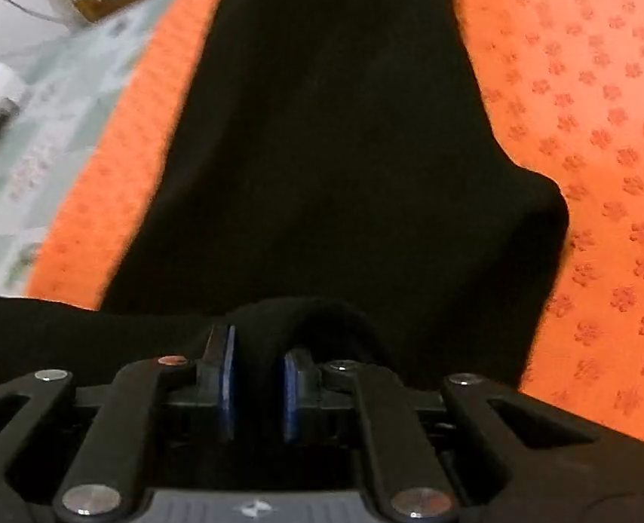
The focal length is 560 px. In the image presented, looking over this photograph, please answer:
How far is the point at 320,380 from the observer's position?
0.102 metres

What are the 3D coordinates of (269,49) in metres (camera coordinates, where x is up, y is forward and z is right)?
(0.146, 0.366, -0.035)

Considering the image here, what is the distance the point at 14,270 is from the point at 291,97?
32.4 centimetres

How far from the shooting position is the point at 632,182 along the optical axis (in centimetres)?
23.5

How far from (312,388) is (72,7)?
144.1 cm

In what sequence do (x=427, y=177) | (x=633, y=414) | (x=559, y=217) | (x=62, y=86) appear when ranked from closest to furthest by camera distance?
(x=633, y=414), (x=559, y=217), (x=427, y=177), (x=62, y=86)

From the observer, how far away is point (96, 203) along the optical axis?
0.448 metres

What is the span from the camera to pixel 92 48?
717 millimetres

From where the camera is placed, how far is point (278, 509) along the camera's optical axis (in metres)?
0.058

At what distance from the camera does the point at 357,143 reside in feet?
0.960

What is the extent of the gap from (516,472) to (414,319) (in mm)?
155

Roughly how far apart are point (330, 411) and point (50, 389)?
0.046 meters

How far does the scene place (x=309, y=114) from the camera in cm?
32.7

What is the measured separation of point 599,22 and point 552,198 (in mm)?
150

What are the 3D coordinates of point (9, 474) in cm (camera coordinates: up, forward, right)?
(-2.8, 5.8, -3.8)

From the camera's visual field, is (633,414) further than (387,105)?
No

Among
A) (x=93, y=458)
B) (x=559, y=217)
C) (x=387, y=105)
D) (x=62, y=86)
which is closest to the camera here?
(x=93, y=458)

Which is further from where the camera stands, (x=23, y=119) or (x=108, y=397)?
(x=23, y=119)

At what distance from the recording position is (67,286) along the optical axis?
402 mm

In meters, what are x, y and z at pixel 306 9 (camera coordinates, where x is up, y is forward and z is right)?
(0.179, 0.373, -0.008)

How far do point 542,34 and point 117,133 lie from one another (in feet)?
1.284

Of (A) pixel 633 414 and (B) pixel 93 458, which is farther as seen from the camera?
(A) pixel 633 414

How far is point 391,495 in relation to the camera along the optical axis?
0.060 meters
